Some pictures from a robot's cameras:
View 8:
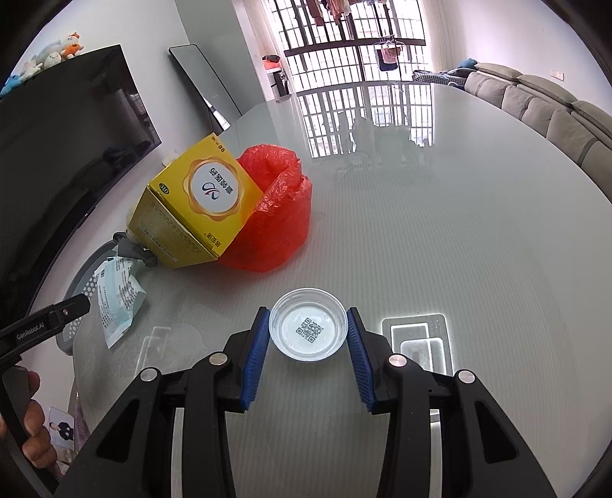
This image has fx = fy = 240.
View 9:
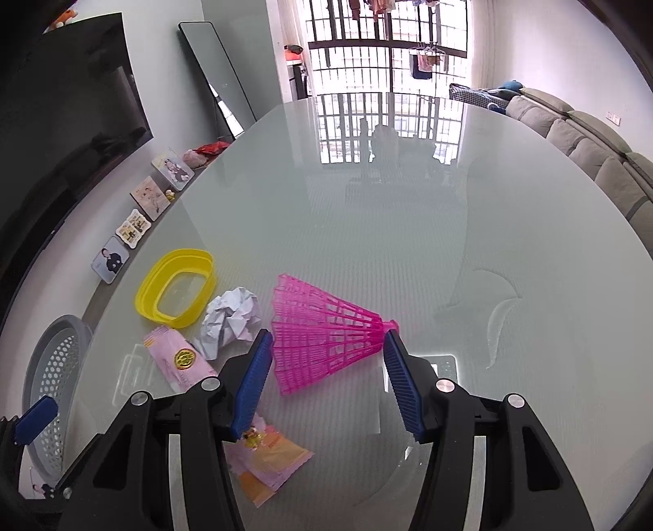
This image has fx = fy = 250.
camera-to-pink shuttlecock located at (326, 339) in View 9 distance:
14.1 cm
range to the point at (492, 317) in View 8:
11.3 cm
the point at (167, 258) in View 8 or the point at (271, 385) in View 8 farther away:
the point at (167, 258) in View 8
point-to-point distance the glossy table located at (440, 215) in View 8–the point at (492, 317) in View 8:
10.4 cm
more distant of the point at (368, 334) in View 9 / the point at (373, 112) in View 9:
the point at (373, 112) in View 9
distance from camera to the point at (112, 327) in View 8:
16.5 cm
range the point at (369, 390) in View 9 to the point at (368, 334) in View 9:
3.4 cm
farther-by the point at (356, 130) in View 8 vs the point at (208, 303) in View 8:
18.0 cm
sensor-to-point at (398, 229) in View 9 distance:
21.9 cm
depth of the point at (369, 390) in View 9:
13.4 cm
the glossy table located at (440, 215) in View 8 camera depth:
18.3 cm
